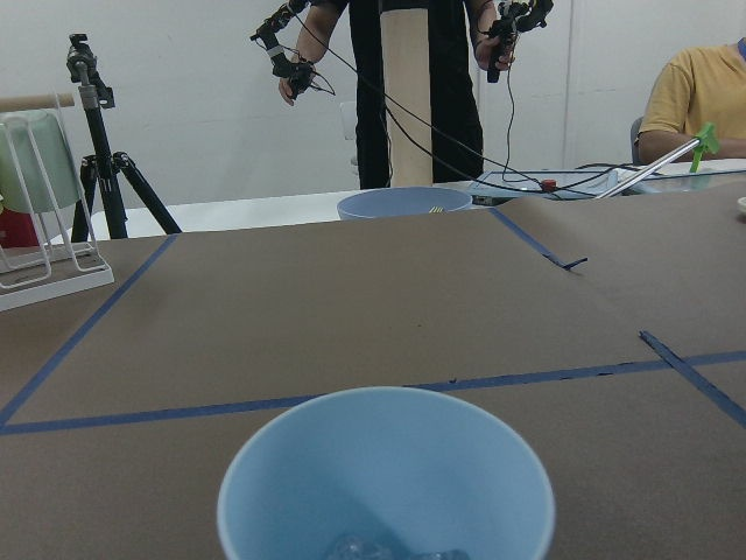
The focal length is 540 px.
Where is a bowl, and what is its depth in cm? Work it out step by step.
Position in the image: (398, 201)
Edges: (337, 206), (470, 195)
Apparent span = √((470 - 337)² + (206 - 195)²) = 133 px
Real span ≈ 19.9 cm
Distance from the camera = focal length · real span / apparent span = 540 · 19.9 / 133 = 80.8 cm
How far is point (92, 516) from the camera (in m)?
0.243
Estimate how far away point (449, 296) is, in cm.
44.1
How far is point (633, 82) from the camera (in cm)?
249.0
